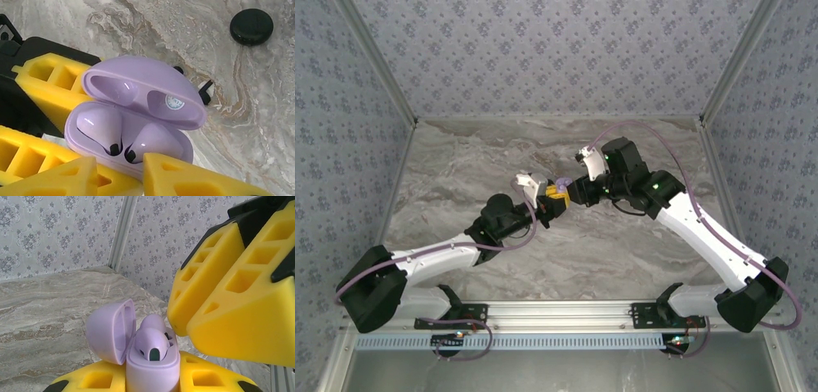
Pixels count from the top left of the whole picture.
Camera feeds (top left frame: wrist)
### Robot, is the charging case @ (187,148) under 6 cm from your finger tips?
yes

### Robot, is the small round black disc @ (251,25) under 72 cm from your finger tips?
yes

